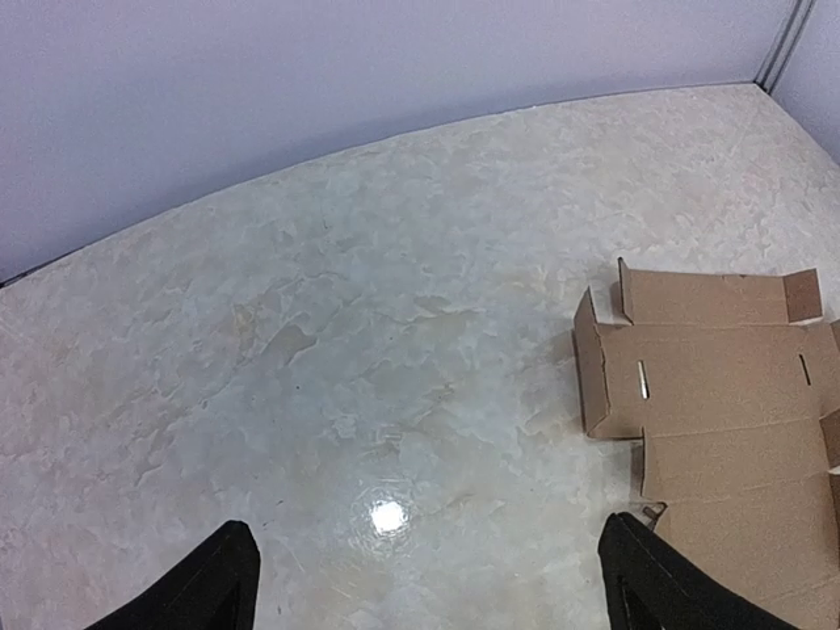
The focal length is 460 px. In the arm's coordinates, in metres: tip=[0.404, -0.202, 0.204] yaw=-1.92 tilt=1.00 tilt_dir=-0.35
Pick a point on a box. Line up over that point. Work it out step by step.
Box: pixel (715, 374)
Spot straight below the gripper: (425, 559)
Gap right in the picture ~ 0.235 m
Gap up in the picture ~ 0.115 m
Picture right, in the arm's axes = (cos(yaw), sin(yaw)) = (cos(-1.92), sin(-1.92)) = (-0.342, -0.940)
Picture up, in the arm's axes = (-sin(yaw), cos(yaw)) = (0.940, -0.342)
Move = gap right * picture right + gap up * picture up = 0.235 * (-0.342, -0.940) + 0.115 * (0.940, -0.342) = (0.028, -0.260) m
New position = tip + move = (0.404, -0.202) + (0.028, -0.260) = (0.432, -0.462) m
Length of the move = sqrt(0.028**2 + (-0.260)**2) = 0.262 m
Already lined up (within 0.02 m)? 0.262 >= 0.02, so no
